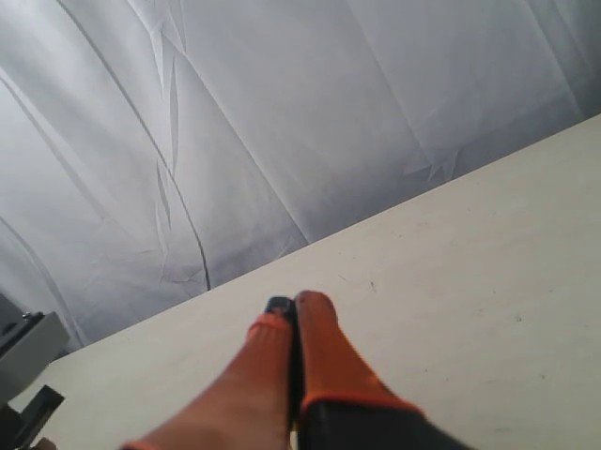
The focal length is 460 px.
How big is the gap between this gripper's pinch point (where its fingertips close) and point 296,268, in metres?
0.570

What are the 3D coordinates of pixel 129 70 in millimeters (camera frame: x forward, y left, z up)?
(715, 261, 207)

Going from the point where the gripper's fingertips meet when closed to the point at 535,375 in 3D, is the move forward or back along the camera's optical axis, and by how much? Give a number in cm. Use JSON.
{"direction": "forward", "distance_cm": 21.9}

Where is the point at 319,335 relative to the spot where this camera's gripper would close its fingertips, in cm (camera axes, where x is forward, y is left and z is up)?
(-2.6, -0.5, 0.6)

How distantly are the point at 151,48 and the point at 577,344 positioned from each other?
0.649 meters

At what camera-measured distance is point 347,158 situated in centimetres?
74.8

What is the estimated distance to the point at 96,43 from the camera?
700 mm

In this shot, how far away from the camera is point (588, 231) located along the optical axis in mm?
441

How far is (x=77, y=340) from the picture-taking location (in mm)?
976

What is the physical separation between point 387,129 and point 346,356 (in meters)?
0.665

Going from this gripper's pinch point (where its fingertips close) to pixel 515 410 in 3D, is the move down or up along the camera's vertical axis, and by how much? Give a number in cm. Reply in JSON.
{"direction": "down", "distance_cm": 11.0}

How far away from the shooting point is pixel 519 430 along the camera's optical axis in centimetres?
31.1

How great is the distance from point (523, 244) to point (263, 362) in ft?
1.493

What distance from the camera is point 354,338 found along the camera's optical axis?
1.573ft

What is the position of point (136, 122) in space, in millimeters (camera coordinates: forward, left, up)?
(751, 263, 135)

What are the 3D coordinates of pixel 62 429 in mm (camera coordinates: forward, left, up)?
(635, 322, -305)

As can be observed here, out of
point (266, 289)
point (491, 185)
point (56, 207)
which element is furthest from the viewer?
point (56, 207)

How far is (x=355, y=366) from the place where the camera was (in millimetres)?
83

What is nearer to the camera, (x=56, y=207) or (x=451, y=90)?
(x=451, y=90)

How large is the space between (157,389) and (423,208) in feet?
1.401

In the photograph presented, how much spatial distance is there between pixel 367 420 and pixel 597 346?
34.3 centimetres

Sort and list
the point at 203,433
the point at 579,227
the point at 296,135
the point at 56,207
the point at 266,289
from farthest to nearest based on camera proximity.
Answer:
the point at 56,207 → the point at 296,135 → the point at 266,289 → the point at 579,227 → the point at 203,433

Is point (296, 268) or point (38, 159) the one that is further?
point (38, 159)

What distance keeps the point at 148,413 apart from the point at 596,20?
0.771m

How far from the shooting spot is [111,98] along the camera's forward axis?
2.417 feet

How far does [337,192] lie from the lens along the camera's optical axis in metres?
0.776

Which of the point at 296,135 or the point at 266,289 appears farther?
the point at 296,135
